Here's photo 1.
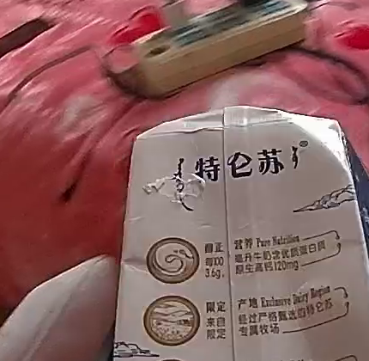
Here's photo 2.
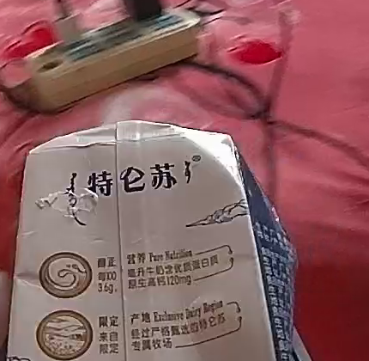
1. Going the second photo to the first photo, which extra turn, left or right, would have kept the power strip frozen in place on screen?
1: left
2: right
2
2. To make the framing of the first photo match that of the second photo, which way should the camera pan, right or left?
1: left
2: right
2
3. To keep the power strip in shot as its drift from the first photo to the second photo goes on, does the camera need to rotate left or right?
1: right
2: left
2
